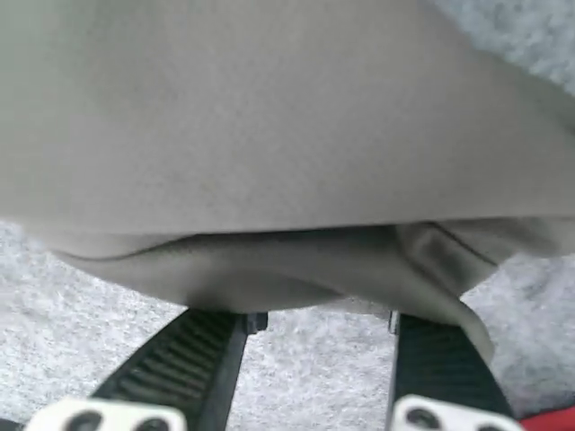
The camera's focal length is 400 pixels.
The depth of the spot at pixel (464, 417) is 7.3 cm.
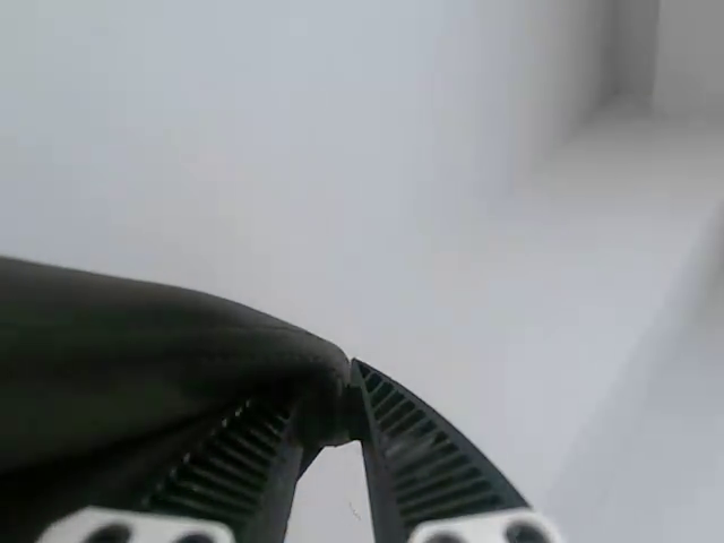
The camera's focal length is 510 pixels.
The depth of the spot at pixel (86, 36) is 31.8 cm.
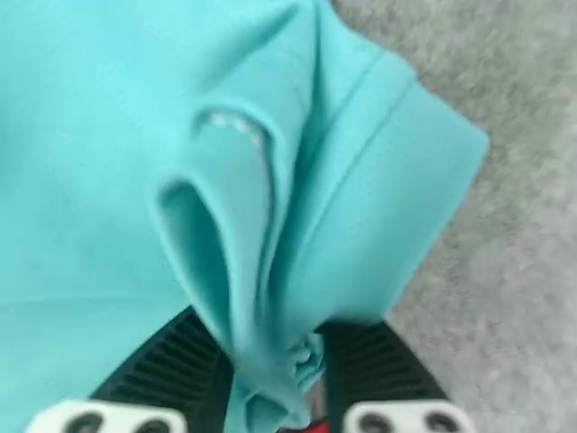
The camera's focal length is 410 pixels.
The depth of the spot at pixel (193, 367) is 9.0 cm.
